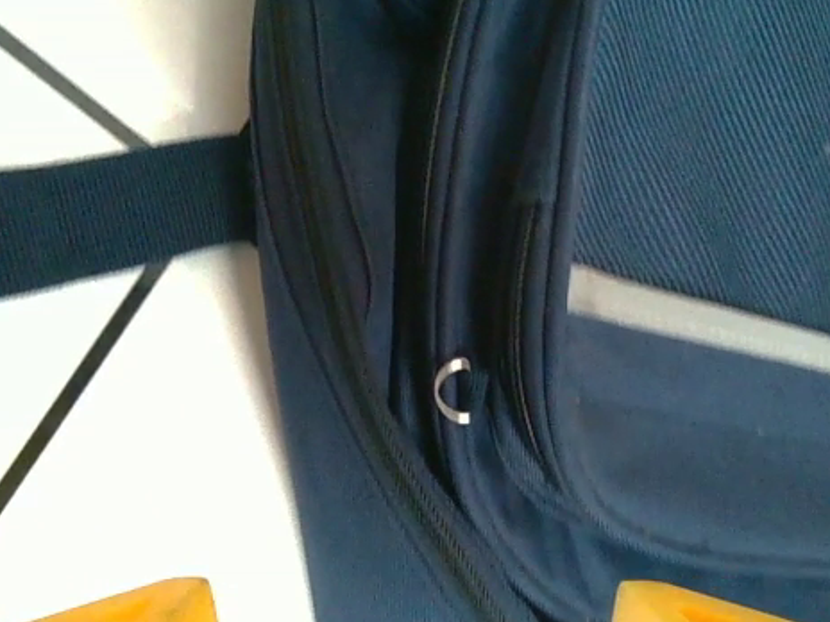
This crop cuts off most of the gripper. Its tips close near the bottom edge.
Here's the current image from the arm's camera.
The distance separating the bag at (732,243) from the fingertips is 13.2cm.
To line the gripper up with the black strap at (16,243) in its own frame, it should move 7.9cm left and 3.0cm up.
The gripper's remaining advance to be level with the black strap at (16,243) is 6.6cm.
